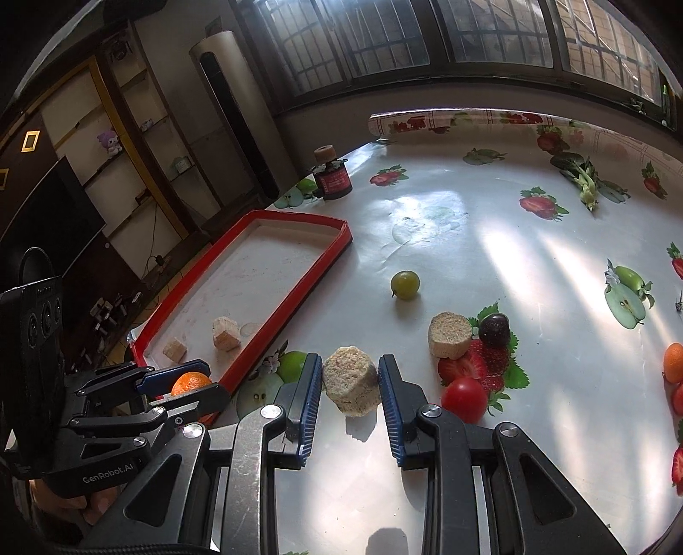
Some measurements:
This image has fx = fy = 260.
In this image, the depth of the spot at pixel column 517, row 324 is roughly 190 mm.
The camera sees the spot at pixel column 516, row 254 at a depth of 238 mm.
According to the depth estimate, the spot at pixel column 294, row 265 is 330 mm from the camera.
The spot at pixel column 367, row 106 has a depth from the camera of 1307 mm.
